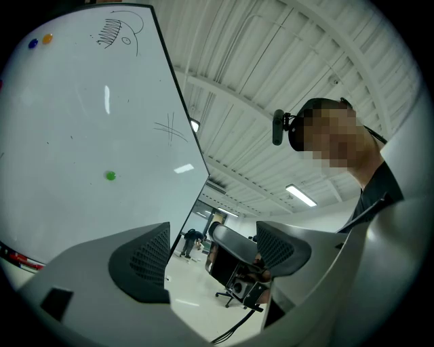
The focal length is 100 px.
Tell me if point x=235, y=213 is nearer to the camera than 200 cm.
Nope

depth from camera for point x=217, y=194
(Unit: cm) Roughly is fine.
385 cm from the camera.

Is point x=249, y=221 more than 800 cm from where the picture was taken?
Nope

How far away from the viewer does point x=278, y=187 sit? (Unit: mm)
That's 2602 mm.

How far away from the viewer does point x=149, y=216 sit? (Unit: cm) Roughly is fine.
I'd say 42 cm.

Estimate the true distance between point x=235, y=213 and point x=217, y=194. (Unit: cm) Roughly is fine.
About 122 cm apart.

